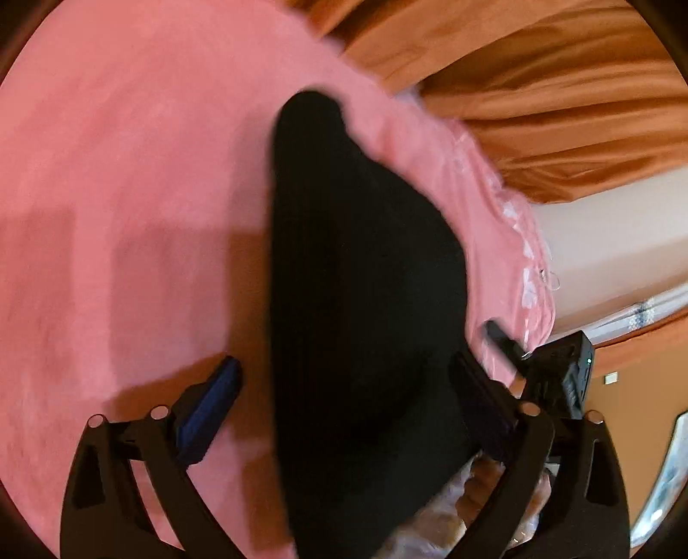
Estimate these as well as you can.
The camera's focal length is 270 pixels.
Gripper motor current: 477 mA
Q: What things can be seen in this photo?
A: A dark cloth item, a pink fabric surface, orange-brown draped fabric, a pale wall, part of a hand and a two-jawed gripper are in view.
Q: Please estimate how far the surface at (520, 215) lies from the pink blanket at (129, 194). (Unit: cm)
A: 103.7 centimeters
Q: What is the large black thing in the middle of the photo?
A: A piece of dark cloth
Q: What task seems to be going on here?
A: The gripper seems to be handling a dark piece of cloth on a pink fabric surface, perhaps to fold or move it.
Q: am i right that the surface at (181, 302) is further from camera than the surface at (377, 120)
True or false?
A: false
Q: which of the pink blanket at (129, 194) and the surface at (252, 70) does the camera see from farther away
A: the surface at (252, 70)
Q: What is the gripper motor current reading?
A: The gripper motor current is 477 mA.
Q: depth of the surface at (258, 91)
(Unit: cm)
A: 15.0 centimeters
